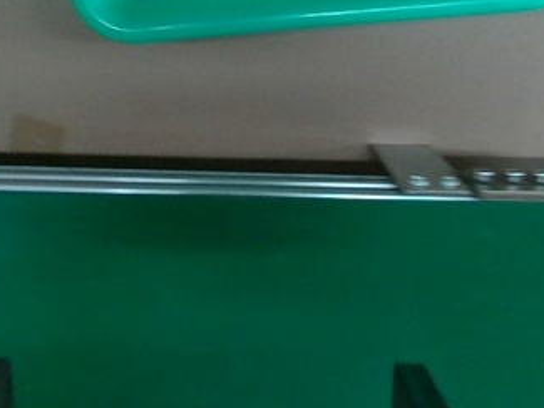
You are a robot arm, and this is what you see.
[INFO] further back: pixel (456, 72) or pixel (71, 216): Pixel (456, 72)
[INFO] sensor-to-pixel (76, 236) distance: 305 millimetres
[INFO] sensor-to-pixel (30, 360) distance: 330 millimetres
